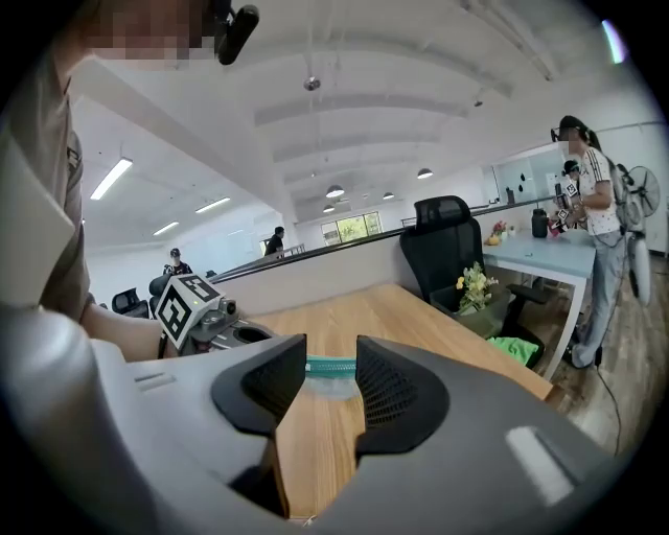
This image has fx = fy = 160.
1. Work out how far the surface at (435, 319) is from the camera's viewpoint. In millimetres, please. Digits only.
444
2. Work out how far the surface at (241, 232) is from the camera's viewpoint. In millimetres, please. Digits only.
5140
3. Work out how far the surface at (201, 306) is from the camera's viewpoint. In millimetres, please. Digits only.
154
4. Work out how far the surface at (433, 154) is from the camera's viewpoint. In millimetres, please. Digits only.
4648
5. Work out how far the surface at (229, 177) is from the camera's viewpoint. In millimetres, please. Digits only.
1785
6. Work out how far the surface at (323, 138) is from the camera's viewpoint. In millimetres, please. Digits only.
3634
